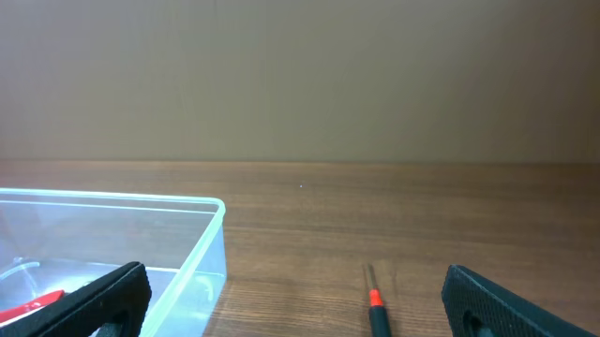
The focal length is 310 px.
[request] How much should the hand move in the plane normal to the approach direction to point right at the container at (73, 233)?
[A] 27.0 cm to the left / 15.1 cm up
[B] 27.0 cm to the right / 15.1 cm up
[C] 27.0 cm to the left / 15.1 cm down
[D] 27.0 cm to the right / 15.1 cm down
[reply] [C] 27.0 cm to the left / 15.1 cm down
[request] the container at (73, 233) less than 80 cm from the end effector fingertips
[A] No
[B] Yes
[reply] [B] Yes
